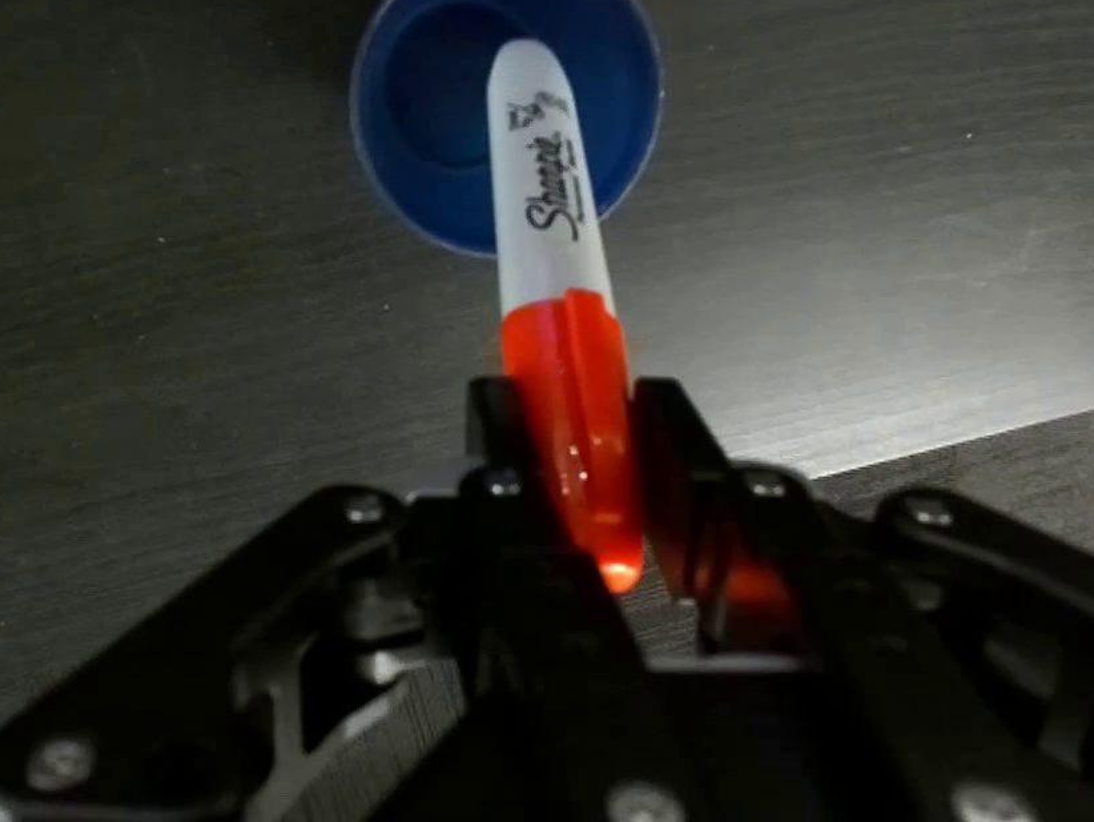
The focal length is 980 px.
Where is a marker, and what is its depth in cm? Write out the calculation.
Pixel: (564, 351)
Endpoints: (502, 323), (613, 311)
Size in the image = sqrt((613 - 502)**2 + (323 - 311)**2) = 112 px
True size ~ 2.0 cm
Distance = focal length * true size / size in the image = 980 * 2.0 / 112 = 17.5 cm
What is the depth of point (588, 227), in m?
0.187
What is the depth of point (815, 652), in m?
0.092
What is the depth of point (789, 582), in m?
0.100
